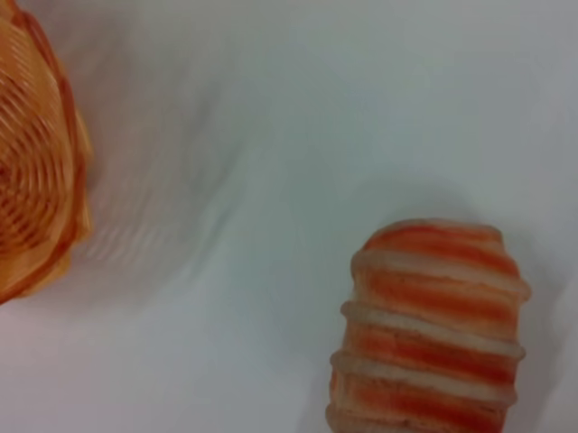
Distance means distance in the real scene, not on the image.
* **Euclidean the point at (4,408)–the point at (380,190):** 18.0cm
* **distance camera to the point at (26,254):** 21.9cm
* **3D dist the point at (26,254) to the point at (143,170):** 5.7cm
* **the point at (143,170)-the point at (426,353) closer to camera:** the point at (426,353)
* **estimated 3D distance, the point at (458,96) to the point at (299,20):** 7.5cm
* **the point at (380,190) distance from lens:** 22.2cm
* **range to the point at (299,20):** 23.9cm
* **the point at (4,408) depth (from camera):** 22.9cm
